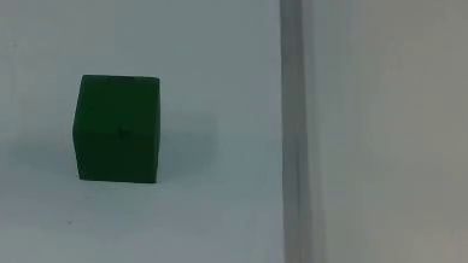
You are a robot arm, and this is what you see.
[INFO] object width the green cube seen at column 118, row 129: 0.051 meters.
[INFO] the green cube seen at column 118, row 129 camera depth: 0.425 meters.
